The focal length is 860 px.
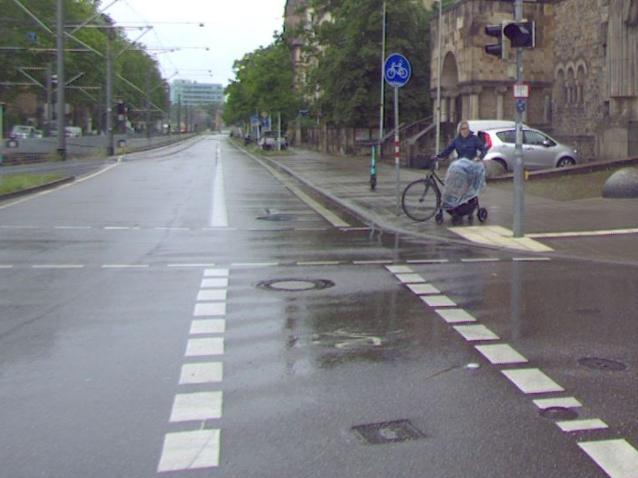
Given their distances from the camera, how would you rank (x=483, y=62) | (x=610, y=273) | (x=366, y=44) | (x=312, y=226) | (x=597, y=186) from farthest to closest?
(x=366, y=44), (x=483, y=62), (x=597, y=186), (x=312, y=226), (x=610, y=273)

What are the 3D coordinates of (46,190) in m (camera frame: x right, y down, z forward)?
(-6.10, -1.16, 21.82)

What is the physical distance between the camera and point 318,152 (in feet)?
195

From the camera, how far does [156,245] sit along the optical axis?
12.1 meters

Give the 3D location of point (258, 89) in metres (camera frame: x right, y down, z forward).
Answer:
(-3.75, -9.16, 56.36)

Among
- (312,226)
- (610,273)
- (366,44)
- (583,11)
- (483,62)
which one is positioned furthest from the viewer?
(366,44)

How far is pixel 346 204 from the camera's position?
19.4 metres

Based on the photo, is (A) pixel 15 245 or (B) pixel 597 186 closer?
(A) pixel 15 245

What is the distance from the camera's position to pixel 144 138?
3158 inches

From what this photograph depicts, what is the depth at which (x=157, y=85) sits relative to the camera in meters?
81.4

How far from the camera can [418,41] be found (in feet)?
164

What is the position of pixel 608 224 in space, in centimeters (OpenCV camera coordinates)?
(472, -18, 1370)

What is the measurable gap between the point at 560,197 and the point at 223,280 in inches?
452

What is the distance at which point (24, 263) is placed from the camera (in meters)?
10.3

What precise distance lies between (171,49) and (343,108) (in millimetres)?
10634

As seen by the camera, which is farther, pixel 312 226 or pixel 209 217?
pixel 209 217

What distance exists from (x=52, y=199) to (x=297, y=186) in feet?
27.1

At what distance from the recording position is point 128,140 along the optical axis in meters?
64.1

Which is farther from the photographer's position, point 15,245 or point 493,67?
point 493,67

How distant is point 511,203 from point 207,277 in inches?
388

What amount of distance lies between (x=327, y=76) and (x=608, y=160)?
26.2m

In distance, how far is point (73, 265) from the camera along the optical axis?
33.9 ft

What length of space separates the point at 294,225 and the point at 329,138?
43.0 m
